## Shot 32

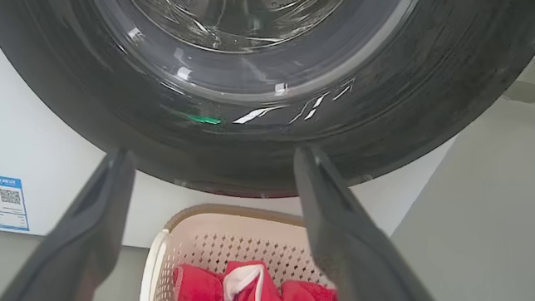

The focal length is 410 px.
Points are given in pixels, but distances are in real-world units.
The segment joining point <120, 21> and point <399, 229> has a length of 67.6 centimetres.
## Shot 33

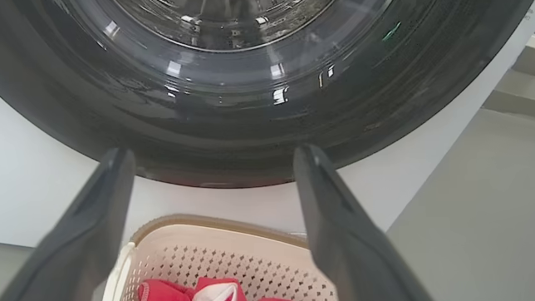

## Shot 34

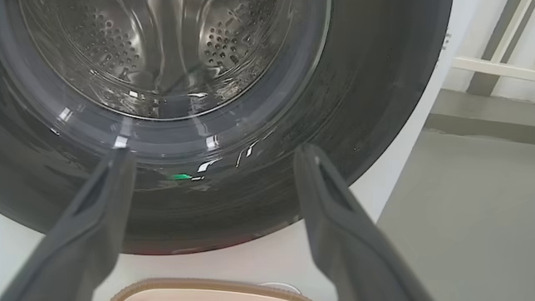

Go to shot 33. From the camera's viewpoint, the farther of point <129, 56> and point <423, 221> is point <423, 221>.
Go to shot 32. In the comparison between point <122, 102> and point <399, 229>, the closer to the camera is point <122, 102>.
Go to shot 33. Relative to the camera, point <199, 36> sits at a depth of 41.1 centimetres.
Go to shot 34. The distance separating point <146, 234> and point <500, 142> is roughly 161.0 centimetres.
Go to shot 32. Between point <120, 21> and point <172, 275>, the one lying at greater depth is point <172, 275>.
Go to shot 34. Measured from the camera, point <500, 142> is 167.1 centimetres away.
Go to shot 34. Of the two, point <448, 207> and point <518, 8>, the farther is point <518, 8>.
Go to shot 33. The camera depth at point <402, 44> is 37.4 centimetres.
